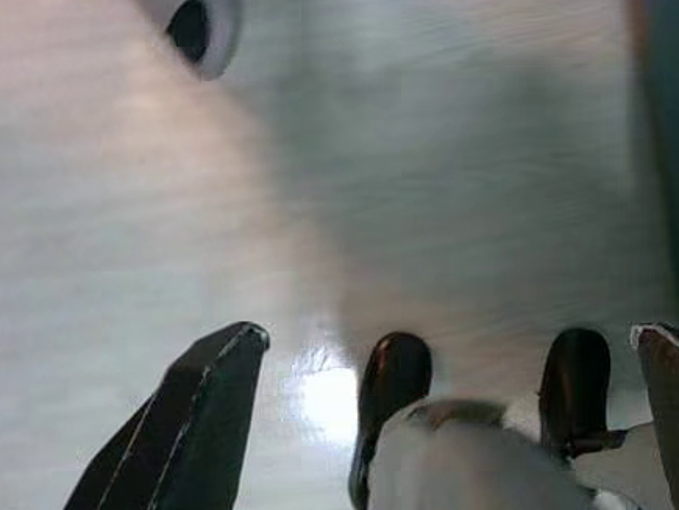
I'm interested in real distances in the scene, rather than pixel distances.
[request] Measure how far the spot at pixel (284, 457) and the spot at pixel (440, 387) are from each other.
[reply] 17.5 cm
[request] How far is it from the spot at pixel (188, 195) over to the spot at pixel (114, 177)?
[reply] 7.4 cm
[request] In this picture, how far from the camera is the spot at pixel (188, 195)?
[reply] 66.8 cm
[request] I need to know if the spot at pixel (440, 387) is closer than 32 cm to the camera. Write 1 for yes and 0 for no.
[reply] 0
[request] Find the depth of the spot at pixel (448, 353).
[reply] 67.0 cm
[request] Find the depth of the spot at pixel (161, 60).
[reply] 66.1 cm
